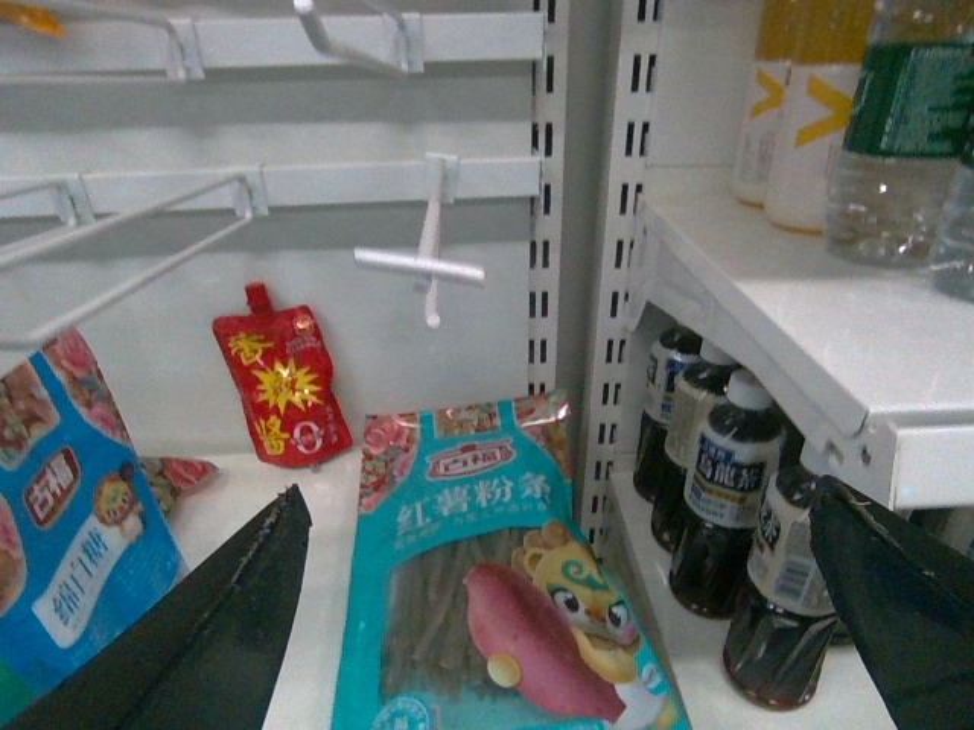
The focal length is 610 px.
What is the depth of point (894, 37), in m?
0.308
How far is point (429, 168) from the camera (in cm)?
47.1
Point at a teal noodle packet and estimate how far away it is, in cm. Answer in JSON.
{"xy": [487, 595], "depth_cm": 39.4}
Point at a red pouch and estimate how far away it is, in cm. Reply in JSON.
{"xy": [282, 388], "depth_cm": 56.3}
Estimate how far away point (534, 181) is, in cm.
48.8
